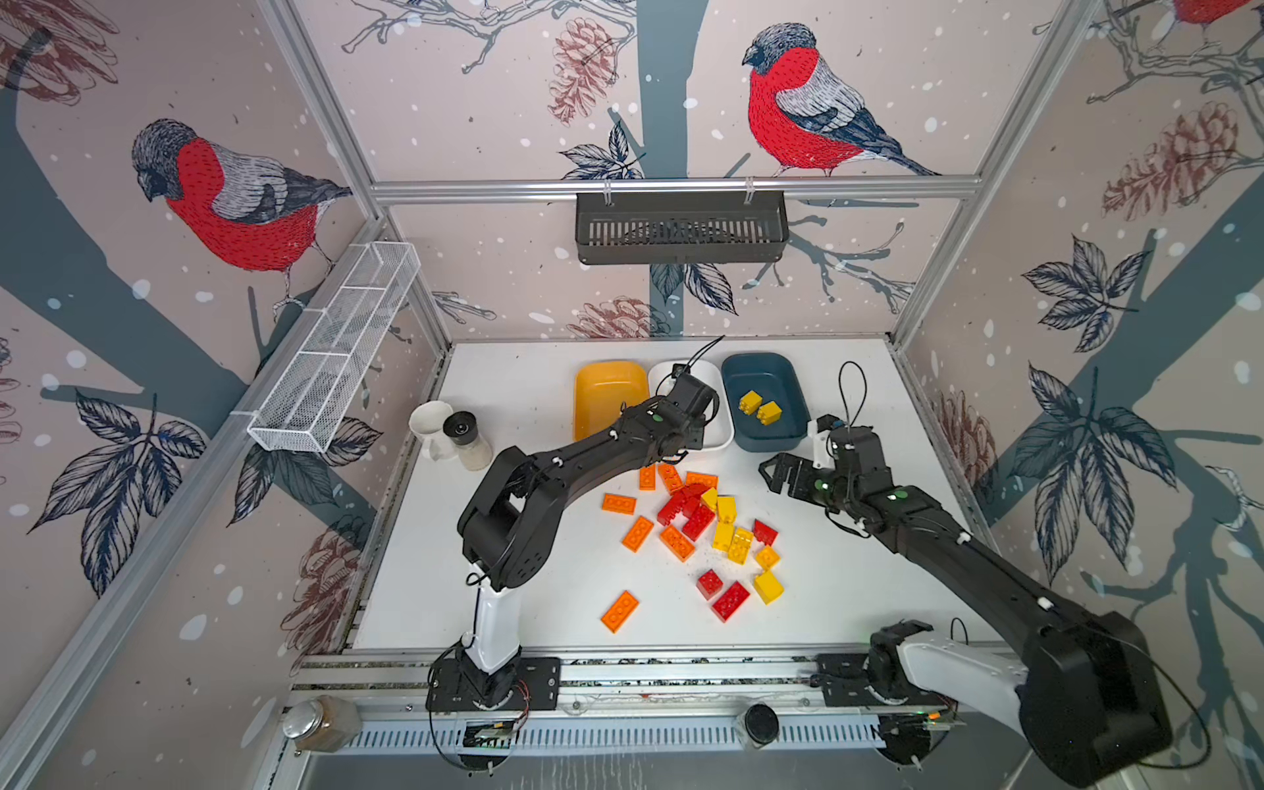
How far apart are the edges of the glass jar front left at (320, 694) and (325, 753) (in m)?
0.081
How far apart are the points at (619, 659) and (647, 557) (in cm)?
17.3
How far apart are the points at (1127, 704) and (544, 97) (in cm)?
106.8
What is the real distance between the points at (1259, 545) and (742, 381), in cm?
77.2
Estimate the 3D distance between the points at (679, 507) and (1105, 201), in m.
0.813
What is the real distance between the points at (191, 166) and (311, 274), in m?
0.245
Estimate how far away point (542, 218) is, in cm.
102.0
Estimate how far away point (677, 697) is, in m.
0.736
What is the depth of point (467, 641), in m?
0.619
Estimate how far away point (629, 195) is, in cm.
93.9
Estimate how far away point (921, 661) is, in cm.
60.5
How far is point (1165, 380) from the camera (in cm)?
60.8
